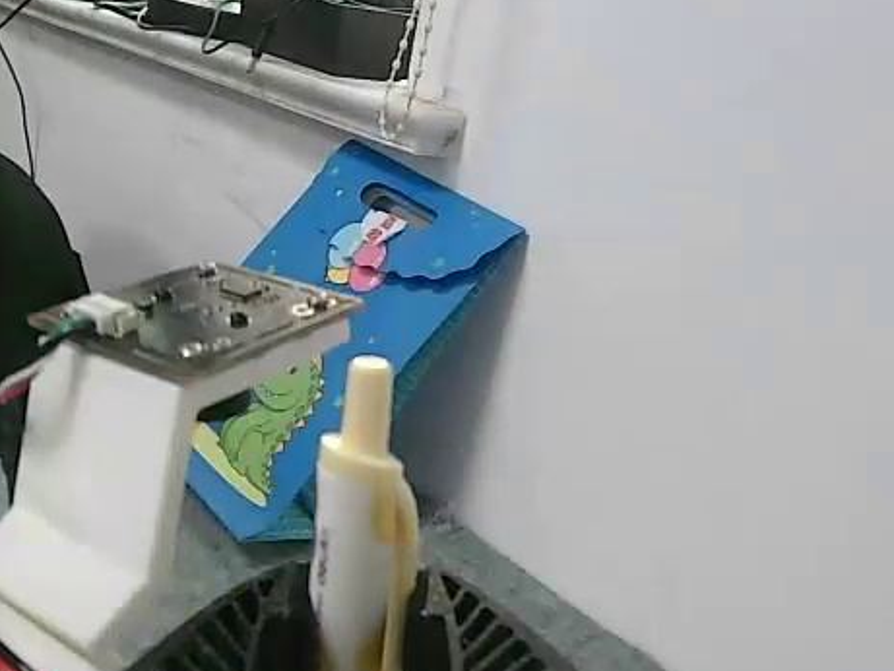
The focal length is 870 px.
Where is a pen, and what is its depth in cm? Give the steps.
Position in the image: (348, 598)
Edge pixels: (317, 620), (405, 625)
Size in the image = sqrt((405 - 317)^2 + (625 - 620)^2) = 88 px
Physical size ≈ 1.2 cm
Distance from the camera = focal length * physical size / size in the image = 870 * 1.2 / 88 = 11.9 cm
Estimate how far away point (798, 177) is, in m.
0.438
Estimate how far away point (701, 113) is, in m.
0.469
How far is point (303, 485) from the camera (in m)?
0.551
